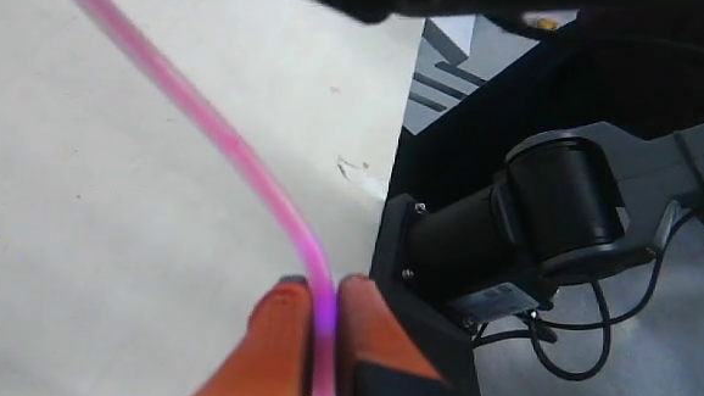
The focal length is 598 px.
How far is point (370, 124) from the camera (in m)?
0.58
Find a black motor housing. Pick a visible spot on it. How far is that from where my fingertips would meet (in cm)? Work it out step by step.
Where the fingertips would meet: at (329, 316), depth: about 12.0 cm
Black motor housing: at (544, 222), depth: about 39.4 cm
Forward = object depth - fingertip depth = 39.4 - 12.0 = 27.4 cm
Right of the fingertips: about 14.4 cm
Down from the fingertips: about 1.1 cm
Straight-line distance = sqrt(forward^2 + right^2 + down^2) = sqrt(27.4^2 + 14.4^2 + 1.1^2) = 31.0 cm
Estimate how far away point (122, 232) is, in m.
0.36
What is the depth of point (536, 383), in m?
2.08
